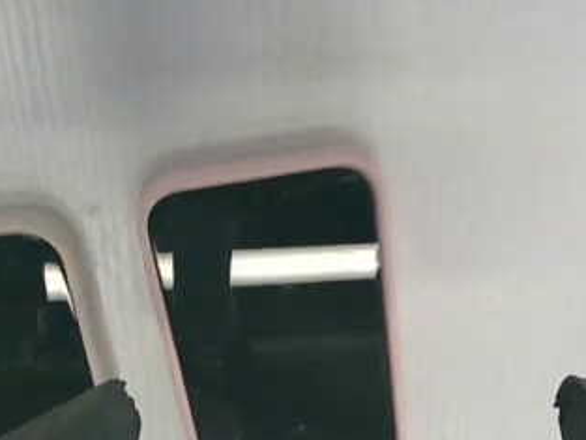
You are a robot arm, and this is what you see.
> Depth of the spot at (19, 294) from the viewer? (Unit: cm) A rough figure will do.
~23 centimeters
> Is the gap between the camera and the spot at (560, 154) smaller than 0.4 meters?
yes
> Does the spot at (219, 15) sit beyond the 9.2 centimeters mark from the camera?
yes
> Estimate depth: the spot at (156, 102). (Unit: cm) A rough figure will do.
~22 centimeters
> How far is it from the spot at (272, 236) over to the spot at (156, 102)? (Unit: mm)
~54 millimeters
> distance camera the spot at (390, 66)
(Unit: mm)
~228 millimeters
